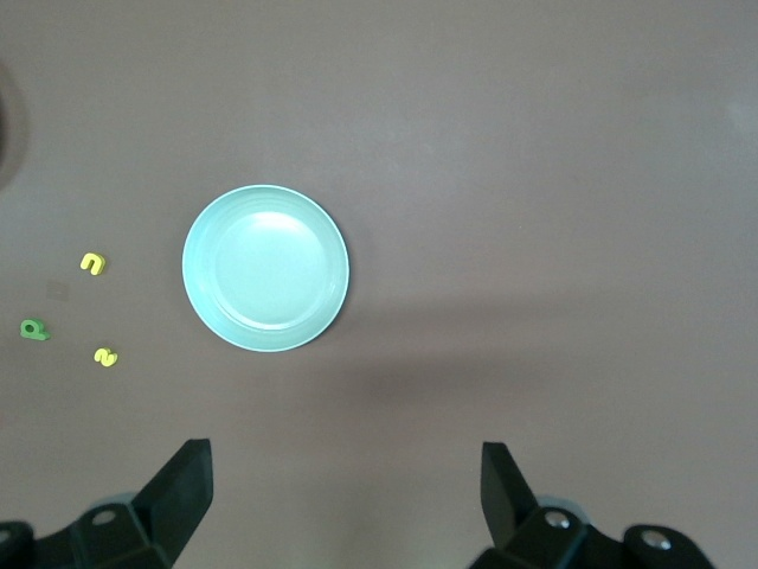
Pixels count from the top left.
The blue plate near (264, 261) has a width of 20 cm.
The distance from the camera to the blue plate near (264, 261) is 56 cm.
